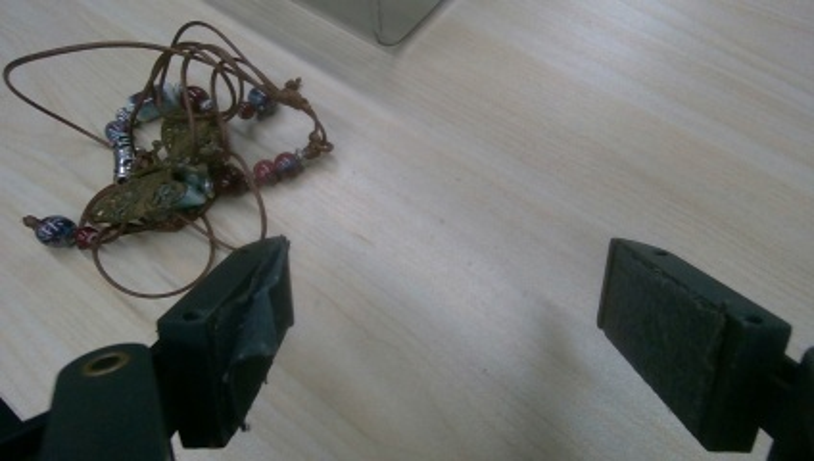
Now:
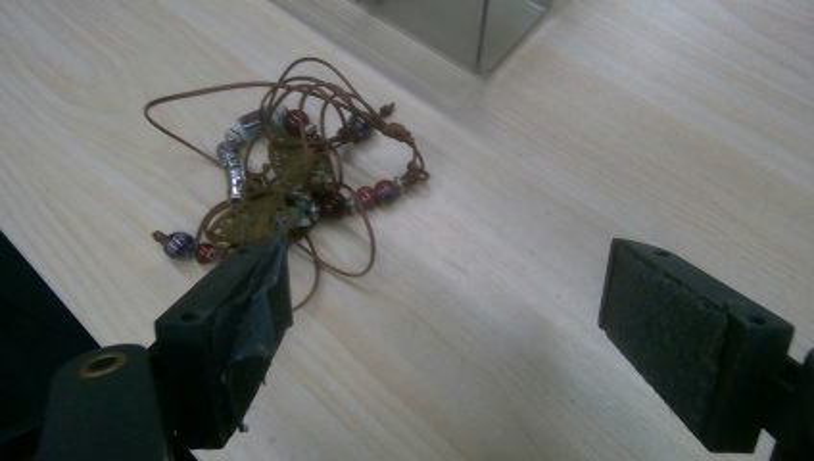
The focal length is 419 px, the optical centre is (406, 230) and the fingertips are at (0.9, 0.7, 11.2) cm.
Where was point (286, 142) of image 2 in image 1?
[179, 118]
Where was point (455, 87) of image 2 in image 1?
[364, 61]
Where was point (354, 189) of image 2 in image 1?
[250, 162]
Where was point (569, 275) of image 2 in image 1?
[480, 241]
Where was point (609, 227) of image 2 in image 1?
[521, 191]
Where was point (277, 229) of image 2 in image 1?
[159, 203]
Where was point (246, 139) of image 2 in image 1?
[139, 118]
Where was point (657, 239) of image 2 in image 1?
[585, 210]
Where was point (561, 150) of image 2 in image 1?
[472, 119]
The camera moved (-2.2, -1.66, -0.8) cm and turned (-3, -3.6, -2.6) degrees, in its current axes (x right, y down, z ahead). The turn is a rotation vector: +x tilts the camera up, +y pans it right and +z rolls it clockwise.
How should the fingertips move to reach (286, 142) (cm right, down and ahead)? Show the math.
Match in image 1: (179, 118)
Lens distortion: small
Without the rotation = (179, 118) rotated by (3, 3.6, 2.6) degrees = (214, 89)
Disparity in x = 214 - 286 = -72 px
Pixels from centre = 214 - 406 = -192 px
Depth = (focal length * move right - pixels from centre * move ahead) / disparity = (419 * (-2.2) - (-192) * (-0.8)) / (-72) = (-921.8 - 153.6) / (-72) = -1075.4 / (-72) = 14.9 cm
Right of the camera = (x - centre x) * depth / focal length = (286 - 406) * 14.9 / 419 = -4.3 cm
Down from the camera = (y - centre y) * depth / focal length = (142 - 230) * 14.9 / 419 = -3.1 cm
Offset = (right, down, depth) - fingertips = (-4.3, -3.1, 14.9) - (0.9, 0.7, 11.2) = (-5.2, -3.8, 3.7) cm
Between the fingers? no
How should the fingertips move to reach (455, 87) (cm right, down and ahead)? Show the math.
Match in image 1: (364, 61)
Lens distortion: small
Without the rotation = (364, 61) rotated by (3, 3.6, 2.6) degrees = (398, 34)
Disparity in x = 398 - 455 = -57 px
Pixels from centre = 398 - 406 = -8 px
Depth = (focal length * move right - pixels from centre * move ahead) / disparity = (419 * (-2.2) - (-8) * (-0.8)) / (-57) = (-921.8 - 6.4) / (-57) = -928.2 / (-57) = 16.3 cm
Right of the camera = (x - centre x) * depth / focal length = (455 - 406) * 16.3 / 419 = 1.9 cm
Down from the camera = (y - centre y) * depth / focal length = (87 - 230) * 16.3 / 419 = -5.6 cm
Offset = (right, down, depth) - fingertips = (1.9, -5.6, 16.3) - (0.9, 0.7, 11.2) = (1.0, -6.3, 5.1) cm
Between the fingers? no
